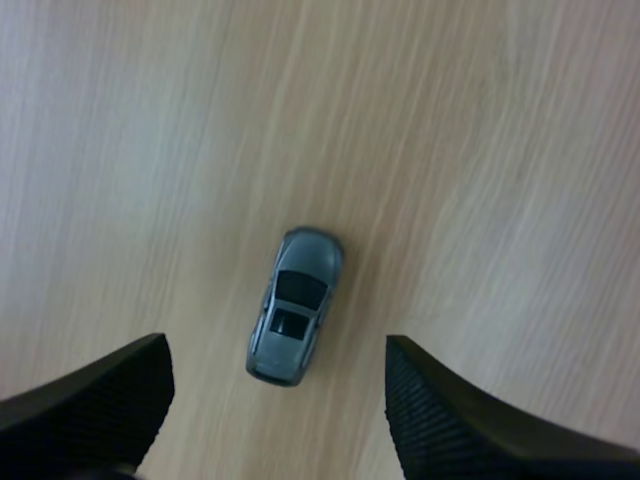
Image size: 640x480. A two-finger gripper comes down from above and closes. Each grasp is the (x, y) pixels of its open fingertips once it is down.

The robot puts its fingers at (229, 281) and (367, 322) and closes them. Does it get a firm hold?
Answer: Yes

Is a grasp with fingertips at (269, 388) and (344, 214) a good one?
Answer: Yes

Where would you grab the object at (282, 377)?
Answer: [[245, 283], [350, 320]]

